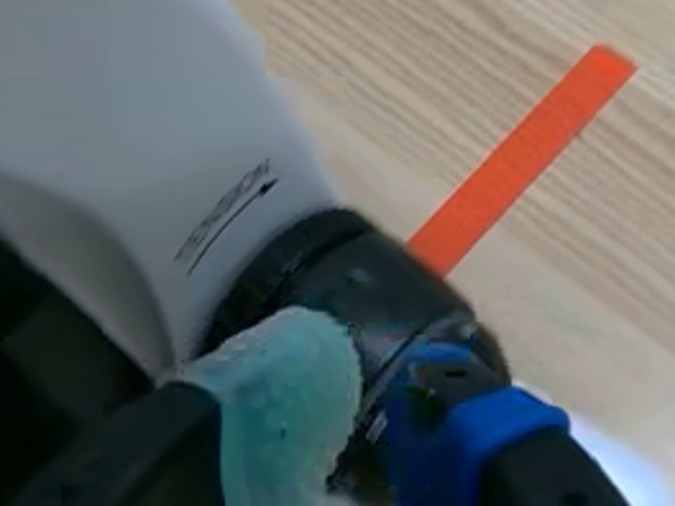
Looking at point (37, 353) and the black eyepiece @ (354, 292), the one further back is the black eyepiece @ (354, 292).
Of point (282, 228) and point (625, 159), the camera is closer to point (282, 228).
The 3D distance between point (637, 42) and the black eyepiece @ (354, 292) comes to twenty-five centimetres.
Looking through the camera, point (223, 256) is about twenty centimetres away.
Of point (448, 169) and point (384, 297), the one nearer the lens is point (384, 297).
